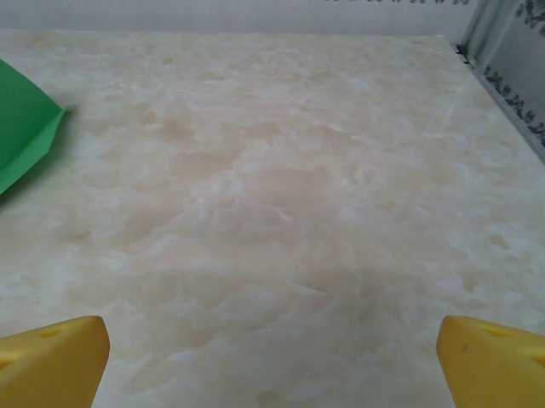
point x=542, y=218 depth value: 26 cm
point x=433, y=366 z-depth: 19 cm
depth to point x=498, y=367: 7 cm
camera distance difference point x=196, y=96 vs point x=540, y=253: 12 cm
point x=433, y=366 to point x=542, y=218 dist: 16 cm
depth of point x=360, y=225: 25 cm
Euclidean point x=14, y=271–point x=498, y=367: 26 cm
